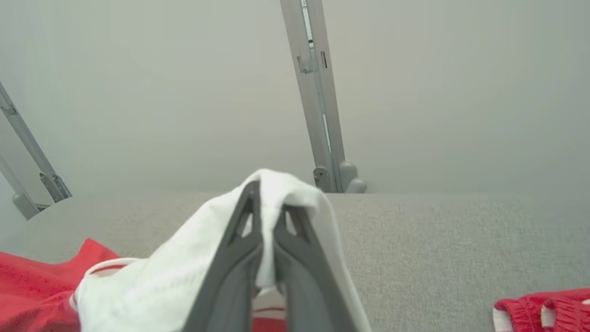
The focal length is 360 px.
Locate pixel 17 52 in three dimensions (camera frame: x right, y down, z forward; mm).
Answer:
(-732, -301, 848)

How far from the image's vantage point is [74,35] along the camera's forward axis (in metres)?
0.778

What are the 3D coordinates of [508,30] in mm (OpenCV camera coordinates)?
(335, -215, 589)

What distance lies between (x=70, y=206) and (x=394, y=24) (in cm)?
68.5

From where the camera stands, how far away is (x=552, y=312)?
0.295 meters

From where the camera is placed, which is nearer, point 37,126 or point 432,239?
point 432,239

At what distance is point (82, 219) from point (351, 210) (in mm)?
466

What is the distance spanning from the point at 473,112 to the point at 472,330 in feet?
1.526

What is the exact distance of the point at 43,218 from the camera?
2.073 feet

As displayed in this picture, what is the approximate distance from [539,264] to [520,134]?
38.8 centimetres

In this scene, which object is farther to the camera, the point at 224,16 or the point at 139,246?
the point at 224,16

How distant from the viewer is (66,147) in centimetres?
100.8

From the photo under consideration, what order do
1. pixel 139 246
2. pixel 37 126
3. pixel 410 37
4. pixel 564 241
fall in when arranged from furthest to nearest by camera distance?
pixel 37 126
pixel 410 37
pixel 139 246
pixel 564 241

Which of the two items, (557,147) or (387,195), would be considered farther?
(557,147)

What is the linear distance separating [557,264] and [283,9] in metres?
0.547

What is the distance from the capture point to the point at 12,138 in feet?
3.216

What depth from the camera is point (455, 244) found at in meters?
0.402

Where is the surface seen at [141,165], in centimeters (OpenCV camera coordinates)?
(-43.7, -0.1, 97.0)

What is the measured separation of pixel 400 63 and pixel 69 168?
100.9 centimetres

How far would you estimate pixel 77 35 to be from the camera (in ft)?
2.542

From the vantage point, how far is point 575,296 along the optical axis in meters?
0.302

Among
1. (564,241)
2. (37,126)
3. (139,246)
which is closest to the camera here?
(564,241)

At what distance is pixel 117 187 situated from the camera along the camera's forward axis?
3.447ft
